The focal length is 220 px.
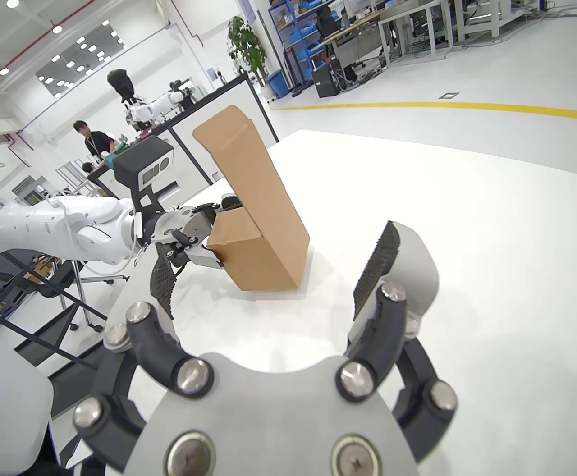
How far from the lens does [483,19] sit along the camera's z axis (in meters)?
2.259

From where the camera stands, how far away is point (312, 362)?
0.645 feet

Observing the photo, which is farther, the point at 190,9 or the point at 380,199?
the point at 190,9

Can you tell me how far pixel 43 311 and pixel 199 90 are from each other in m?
5.035

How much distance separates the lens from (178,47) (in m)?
4.718

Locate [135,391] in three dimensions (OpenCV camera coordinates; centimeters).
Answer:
(-18.3, 20.4, 25.8)

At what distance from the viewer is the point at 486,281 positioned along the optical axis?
0.174 meters

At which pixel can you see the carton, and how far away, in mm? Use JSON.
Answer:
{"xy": [260, 226], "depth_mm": 195}

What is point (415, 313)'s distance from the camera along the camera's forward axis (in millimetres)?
79

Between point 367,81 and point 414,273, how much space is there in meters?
4.349

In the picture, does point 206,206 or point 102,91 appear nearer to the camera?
point 206,206

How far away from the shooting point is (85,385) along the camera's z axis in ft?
3.821

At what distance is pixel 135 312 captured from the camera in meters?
0.074

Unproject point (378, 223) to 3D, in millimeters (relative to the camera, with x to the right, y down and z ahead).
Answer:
(129, -9, 279)

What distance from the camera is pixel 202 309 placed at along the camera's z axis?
1.034ft

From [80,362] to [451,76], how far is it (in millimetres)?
3850

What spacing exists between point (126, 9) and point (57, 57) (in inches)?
69.20

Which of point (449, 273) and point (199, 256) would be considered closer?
point (449, 273)
